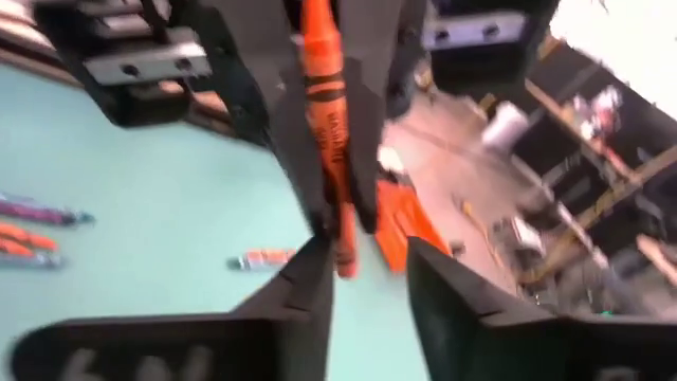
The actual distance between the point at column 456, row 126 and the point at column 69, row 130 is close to 15.8 feet.
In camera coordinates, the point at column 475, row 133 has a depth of 16.2 feet.
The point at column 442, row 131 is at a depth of 14.0 feet.
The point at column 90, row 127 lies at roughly 1.3 feet from the camera.
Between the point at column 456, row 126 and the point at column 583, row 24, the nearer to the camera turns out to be the point at column 583, row 24.
